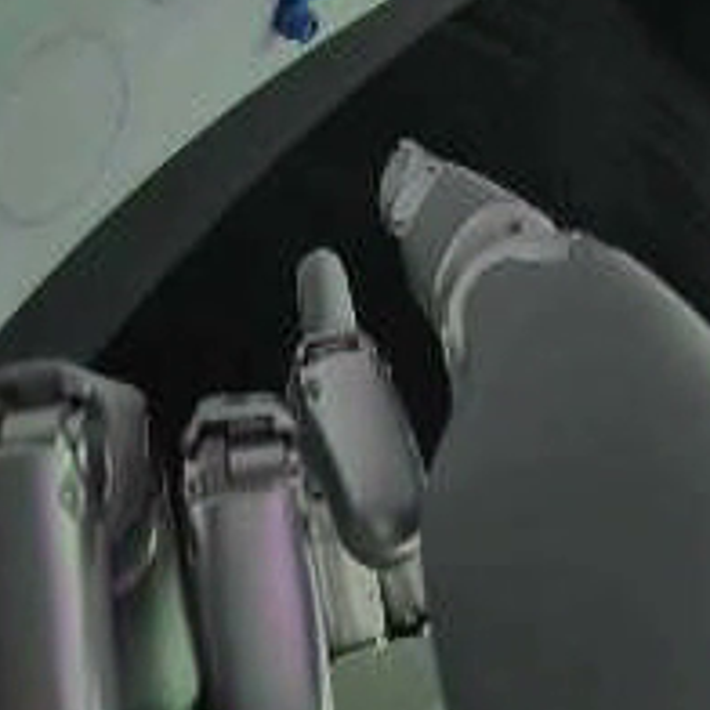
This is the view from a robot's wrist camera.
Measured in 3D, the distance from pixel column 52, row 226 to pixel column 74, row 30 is 67 mm.
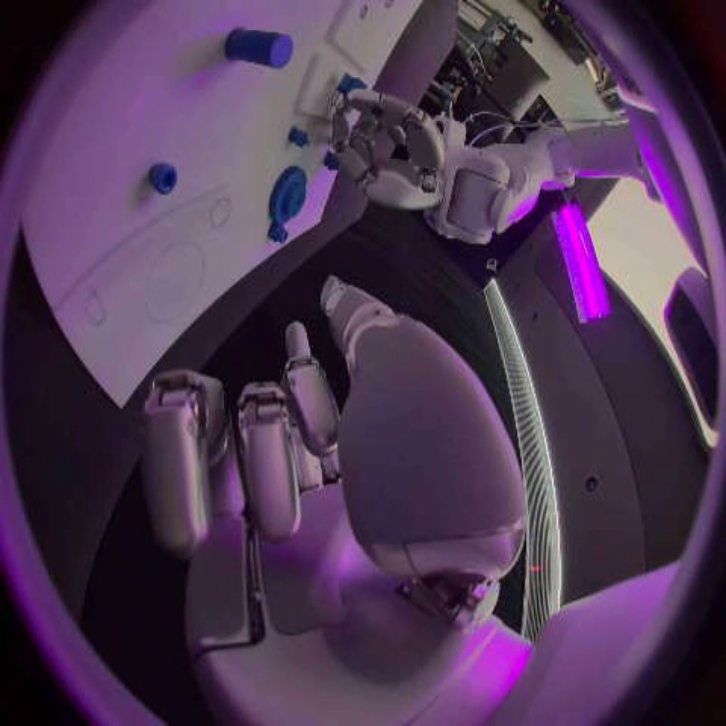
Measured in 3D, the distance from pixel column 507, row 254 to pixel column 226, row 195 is 3170 mm.
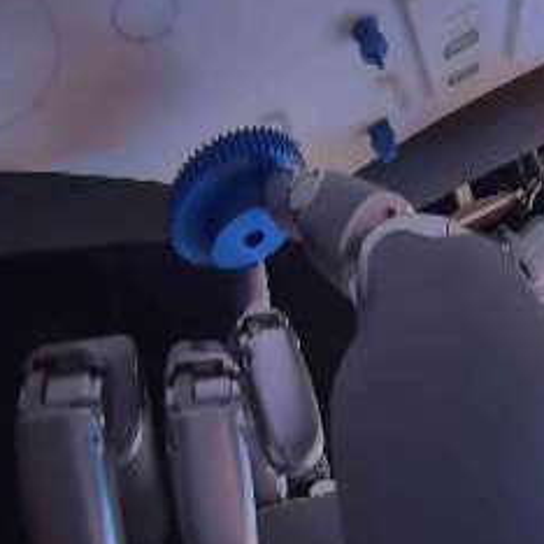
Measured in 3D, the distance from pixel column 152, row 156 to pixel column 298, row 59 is 92 mm.
